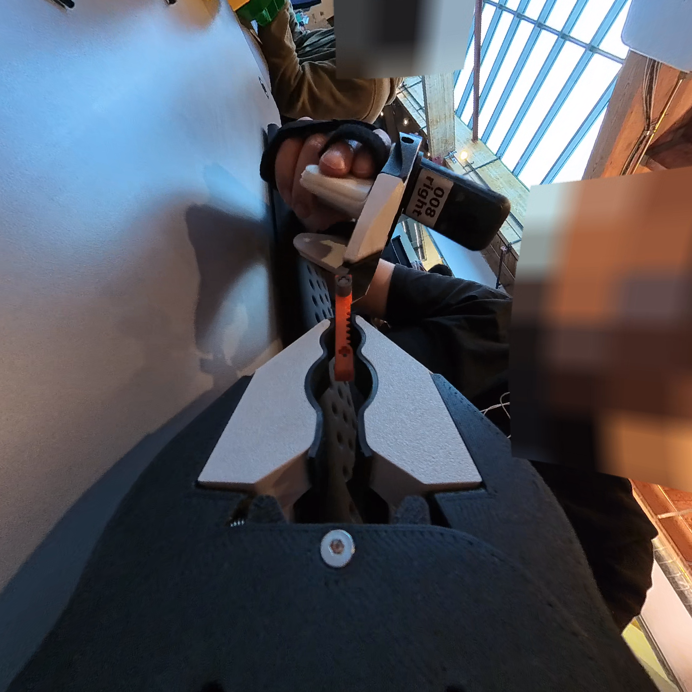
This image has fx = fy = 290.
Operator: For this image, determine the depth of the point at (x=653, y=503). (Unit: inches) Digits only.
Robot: 141
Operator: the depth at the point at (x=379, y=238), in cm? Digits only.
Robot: 15
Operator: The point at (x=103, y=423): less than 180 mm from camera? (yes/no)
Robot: yes
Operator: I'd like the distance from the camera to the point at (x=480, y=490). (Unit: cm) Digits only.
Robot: 6
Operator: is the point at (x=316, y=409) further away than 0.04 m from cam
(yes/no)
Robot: yes
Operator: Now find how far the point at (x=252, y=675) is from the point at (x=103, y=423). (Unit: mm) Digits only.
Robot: 75
